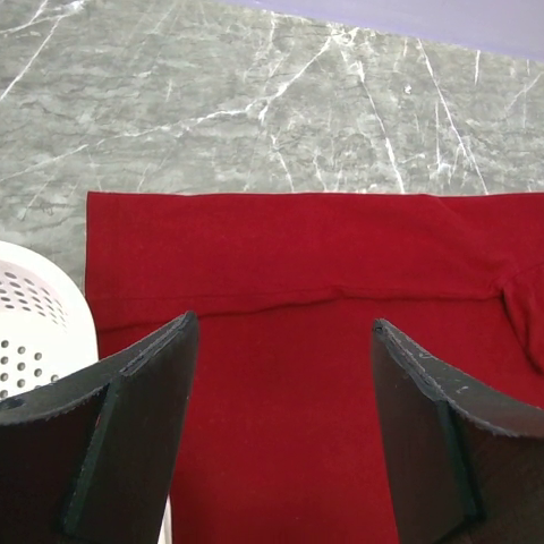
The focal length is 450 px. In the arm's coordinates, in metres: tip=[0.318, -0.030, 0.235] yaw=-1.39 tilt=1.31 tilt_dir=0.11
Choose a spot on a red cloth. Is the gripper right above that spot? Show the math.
Red cloth: at (502, 283)
Where the gripper would land: (219, 409)
Gap right in the picture ~ 0.274 m
Gap up in the picture ~ 0.134 m
Picture right, in the arm's axes = (cos(yaw), sin(yaw)) = (cos(-1.39), sin(-1.39)) = (0.180, -0.984)
Picture up, in the arm's axes = (-sin(yaw), cos(yaw)) = (0.984, 0.180)
Move = gap right * picture right + gap up * picture up = 0.274 * (0.180, -0.984) + 0.134 * (0.984, 0.180) = (0.181, -0.245) m
Target = tip + move = (0.318, -0.030) + (0.181, -0.245) = (0.499, -0.275) m
Length of the move = sqrt(0.181**2 + (-0.245)**2) = 0.305 m
Lined up (within 0.02 m)? 0.305 >= 0.02, so no
